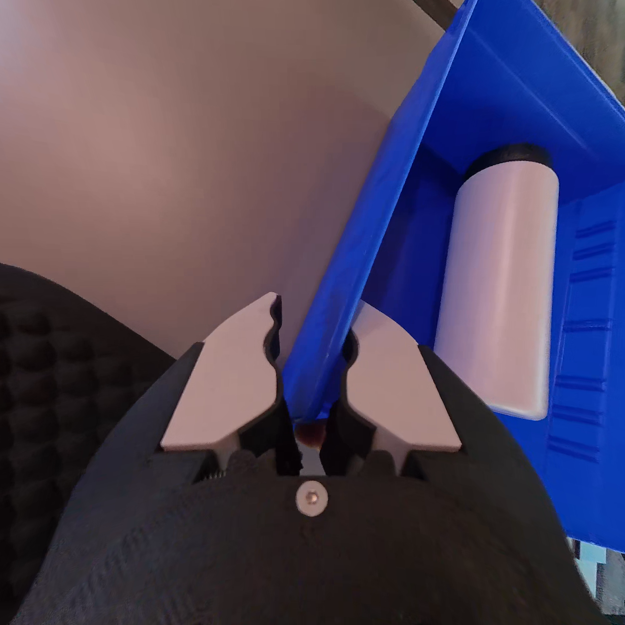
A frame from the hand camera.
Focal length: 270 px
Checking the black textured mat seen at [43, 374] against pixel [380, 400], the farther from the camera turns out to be the black textured mat seen at [43, 374].
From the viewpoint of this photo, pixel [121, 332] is 14 cm away.
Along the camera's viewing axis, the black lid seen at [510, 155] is 22 cm out.
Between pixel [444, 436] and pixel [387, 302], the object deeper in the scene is pixel [387, 302].
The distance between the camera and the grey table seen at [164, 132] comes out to 18 cm.
